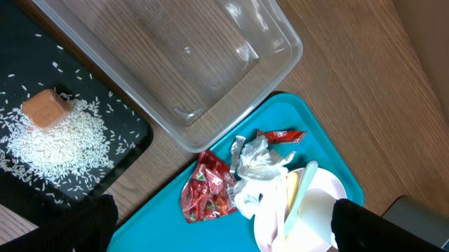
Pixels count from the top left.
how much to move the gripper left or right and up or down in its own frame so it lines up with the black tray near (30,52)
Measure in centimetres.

24.0 cm left, 3.3 cm up

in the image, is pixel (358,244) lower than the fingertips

yes

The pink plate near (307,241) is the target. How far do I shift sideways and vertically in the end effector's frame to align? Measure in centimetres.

15.5 cm right, 30.9 cm down

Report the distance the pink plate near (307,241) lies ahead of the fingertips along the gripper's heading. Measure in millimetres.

216 mm

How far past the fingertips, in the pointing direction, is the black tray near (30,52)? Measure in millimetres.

219 mm

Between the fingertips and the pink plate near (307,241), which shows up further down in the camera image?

the pink plate near (307,241)

